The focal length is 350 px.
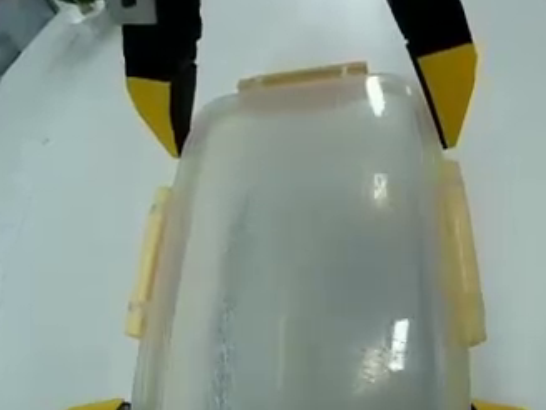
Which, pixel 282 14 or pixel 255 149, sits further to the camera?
pixel 282 14

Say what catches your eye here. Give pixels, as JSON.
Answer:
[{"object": "yellow latches", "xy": [142, 267]}]

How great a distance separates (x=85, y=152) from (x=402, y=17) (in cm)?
33.9

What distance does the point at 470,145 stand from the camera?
196 millimetres

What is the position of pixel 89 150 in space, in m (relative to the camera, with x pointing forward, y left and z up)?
(0.335, 0.195, 0.060)

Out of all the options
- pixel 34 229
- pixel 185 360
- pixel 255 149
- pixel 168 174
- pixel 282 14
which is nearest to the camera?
pixel 185 360

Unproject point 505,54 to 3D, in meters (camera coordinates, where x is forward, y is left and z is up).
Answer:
(0.232, -0.190, 0.135)

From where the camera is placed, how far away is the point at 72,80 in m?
0.48

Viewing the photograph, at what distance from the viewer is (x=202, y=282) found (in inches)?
5.23

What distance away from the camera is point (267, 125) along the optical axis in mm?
163

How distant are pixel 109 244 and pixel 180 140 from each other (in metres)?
0.14

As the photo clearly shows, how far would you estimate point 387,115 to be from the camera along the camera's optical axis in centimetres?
14.6

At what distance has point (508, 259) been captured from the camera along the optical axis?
15.4 cm

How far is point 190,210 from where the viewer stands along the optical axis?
0.15 meters

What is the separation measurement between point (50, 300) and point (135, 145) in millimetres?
155

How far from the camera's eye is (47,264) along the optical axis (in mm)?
271

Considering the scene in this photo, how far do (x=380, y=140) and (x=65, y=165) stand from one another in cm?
33.9

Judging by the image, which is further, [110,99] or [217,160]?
[110,99]
